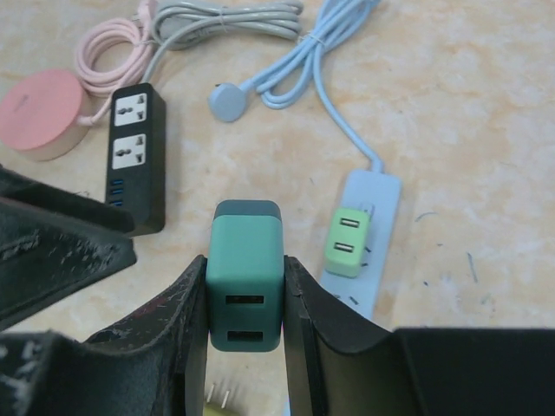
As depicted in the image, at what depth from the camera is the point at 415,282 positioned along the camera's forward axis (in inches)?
12.20

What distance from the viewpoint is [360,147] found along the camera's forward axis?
358 mm

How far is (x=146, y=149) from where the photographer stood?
1.186 ft

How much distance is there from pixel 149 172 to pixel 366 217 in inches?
8.20

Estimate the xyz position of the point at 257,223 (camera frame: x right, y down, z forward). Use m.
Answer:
(-0.008, 0.006, 0.136)

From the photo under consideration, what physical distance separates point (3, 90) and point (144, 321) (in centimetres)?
54.4

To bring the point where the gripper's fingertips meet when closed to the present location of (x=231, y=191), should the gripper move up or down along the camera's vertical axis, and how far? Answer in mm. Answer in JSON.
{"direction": "up", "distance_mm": 37}

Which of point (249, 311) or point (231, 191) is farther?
point (231, 191)

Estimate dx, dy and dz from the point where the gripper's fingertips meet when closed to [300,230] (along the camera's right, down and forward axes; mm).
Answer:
(31, -1, 192)

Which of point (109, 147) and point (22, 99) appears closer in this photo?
point (109, 147)

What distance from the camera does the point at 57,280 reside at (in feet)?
0.452

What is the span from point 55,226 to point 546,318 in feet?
1.083

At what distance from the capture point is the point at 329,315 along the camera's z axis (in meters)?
0.086

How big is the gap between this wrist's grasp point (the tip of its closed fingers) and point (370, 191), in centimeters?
19.1

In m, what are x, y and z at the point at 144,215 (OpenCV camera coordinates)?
(-0.122, 0.007, 0.337)

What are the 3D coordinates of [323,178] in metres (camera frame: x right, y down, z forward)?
(0.042, -0.027, 0.356)

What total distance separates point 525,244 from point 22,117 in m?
0.515

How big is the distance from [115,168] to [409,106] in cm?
29.3

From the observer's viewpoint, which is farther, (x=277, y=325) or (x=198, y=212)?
(x=198, y=212)

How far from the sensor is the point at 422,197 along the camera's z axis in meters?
0.335

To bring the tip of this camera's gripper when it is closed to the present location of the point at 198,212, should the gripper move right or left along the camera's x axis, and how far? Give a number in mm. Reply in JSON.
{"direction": "left", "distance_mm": 67}

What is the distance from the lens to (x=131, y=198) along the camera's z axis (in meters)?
0.346

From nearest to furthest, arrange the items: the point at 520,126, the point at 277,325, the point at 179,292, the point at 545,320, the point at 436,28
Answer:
the point at 179,292 < the point at 277,325 < the point at 545,320 < the point at 520,126 < the point at 436,28

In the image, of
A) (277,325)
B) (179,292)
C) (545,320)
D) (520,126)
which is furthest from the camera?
(520,126)

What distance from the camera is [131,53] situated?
453 millimetres

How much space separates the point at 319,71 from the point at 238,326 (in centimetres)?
31.8

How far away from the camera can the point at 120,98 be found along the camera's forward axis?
0.387 metres
